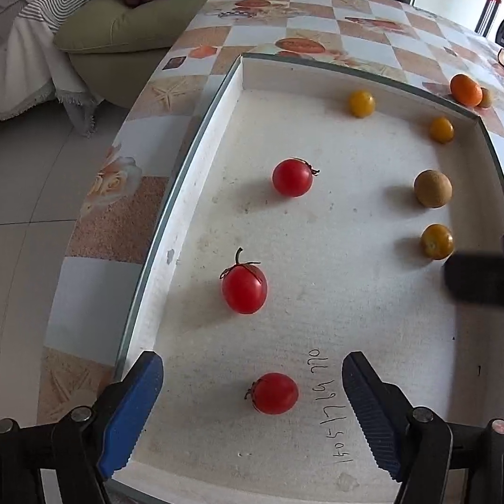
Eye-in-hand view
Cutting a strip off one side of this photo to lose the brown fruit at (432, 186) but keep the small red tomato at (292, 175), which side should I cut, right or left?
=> right
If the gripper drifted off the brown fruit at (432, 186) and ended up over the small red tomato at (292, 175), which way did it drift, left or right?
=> left
